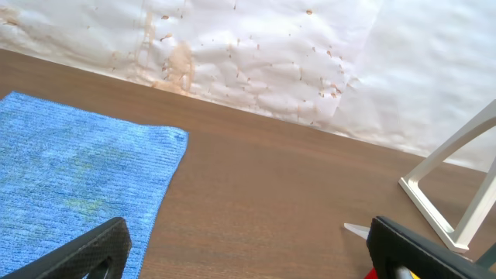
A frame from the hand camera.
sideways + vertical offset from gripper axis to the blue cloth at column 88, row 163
left: 0.221 m, down: 0.103 m
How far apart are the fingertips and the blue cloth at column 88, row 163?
0.317 m
